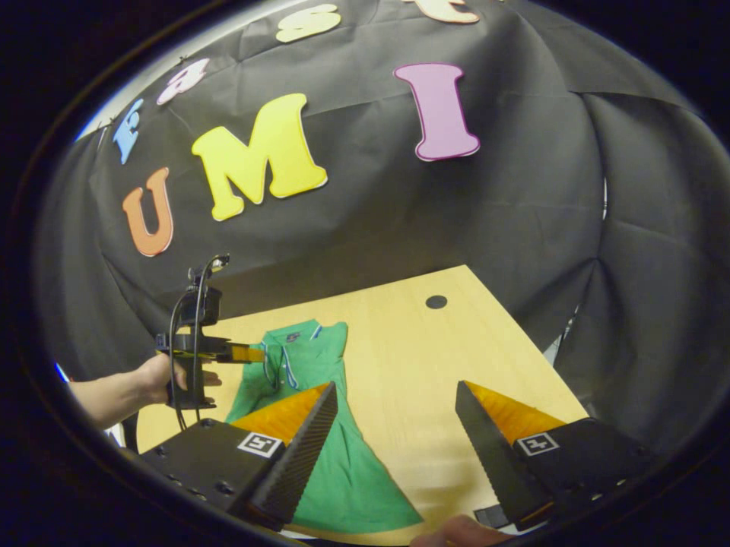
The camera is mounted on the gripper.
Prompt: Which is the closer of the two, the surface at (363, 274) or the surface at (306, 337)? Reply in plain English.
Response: That would be the surface at (306, 337).

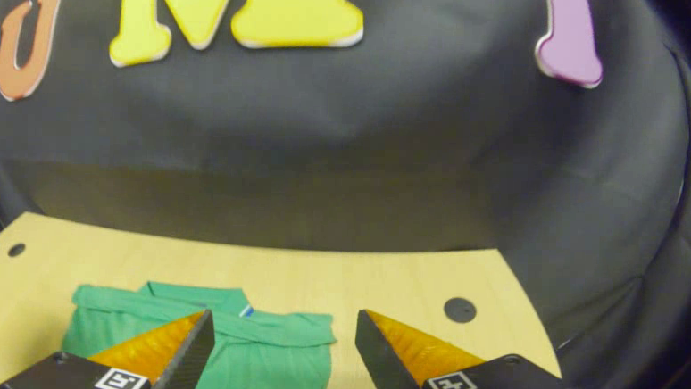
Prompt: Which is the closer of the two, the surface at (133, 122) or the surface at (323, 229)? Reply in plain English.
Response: That would be the surface at (133, 122).

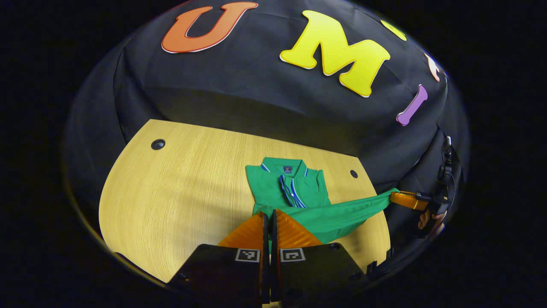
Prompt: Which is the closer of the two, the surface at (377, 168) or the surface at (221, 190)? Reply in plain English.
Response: That would be the surface at (221, 190).

